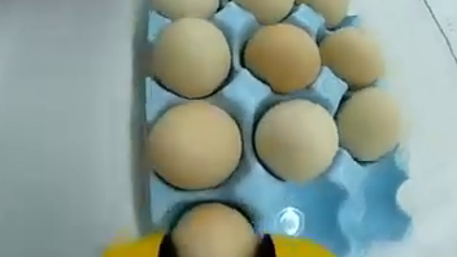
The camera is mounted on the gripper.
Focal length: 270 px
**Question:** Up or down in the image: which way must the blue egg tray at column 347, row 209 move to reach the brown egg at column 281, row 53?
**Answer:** Up.

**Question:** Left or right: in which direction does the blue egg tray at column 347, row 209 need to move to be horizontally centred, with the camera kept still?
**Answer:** Left.

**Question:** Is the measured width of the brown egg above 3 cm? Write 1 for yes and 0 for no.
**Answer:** 1

